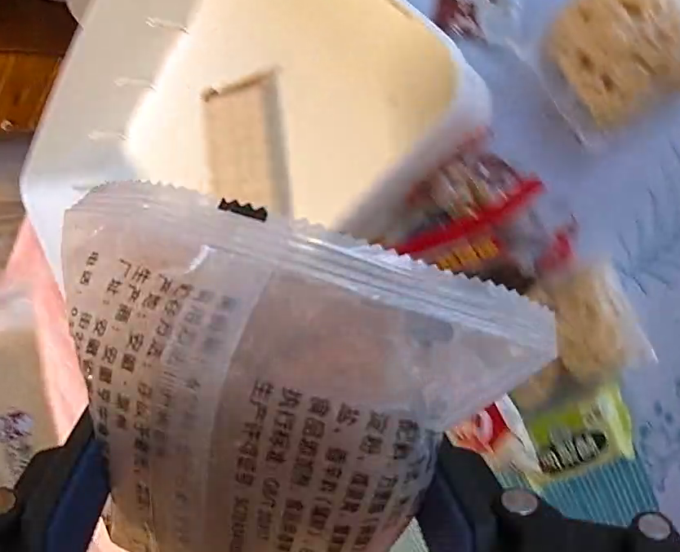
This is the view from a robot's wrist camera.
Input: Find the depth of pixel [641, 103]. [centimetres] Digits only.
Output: 19.1
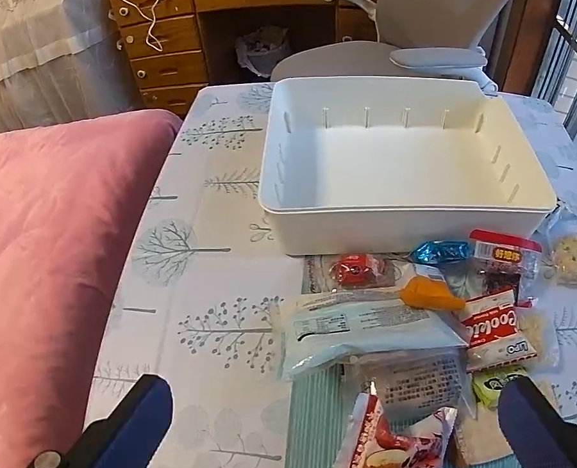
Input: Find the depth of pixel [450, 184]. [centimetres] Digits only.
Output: 49.0
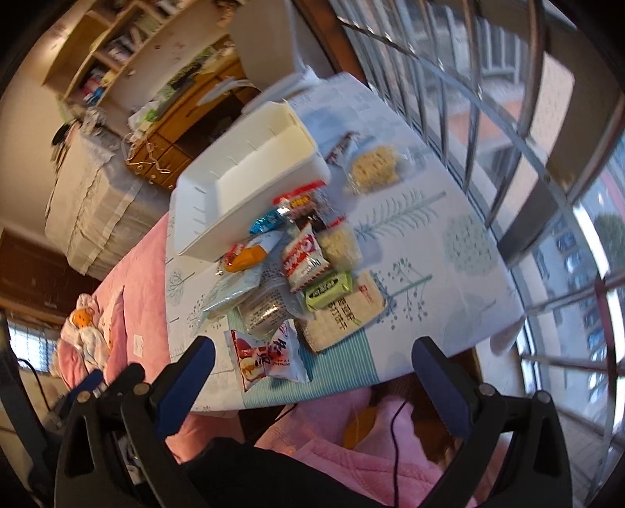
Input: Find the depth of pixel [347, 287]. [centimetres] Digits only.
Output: 29.1
